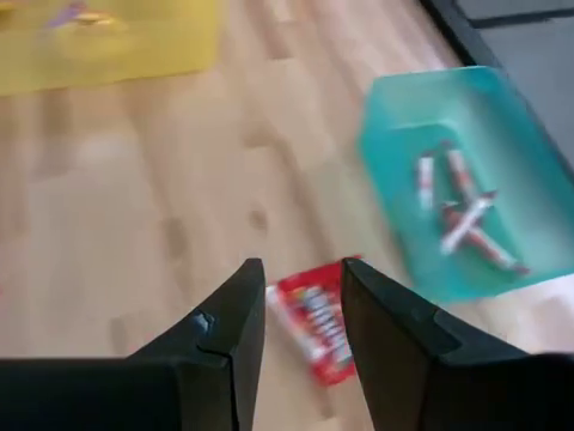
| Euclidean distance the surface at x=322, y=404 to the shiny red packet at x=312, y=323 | 54 millimeters |
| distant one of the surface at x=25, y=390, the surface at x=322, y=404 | the surface at x=322, y=404 |
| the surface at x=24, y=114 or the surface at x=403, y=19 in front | the surface at x=24, y=114 |
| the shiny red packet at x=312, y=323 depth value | 280 millimeters |
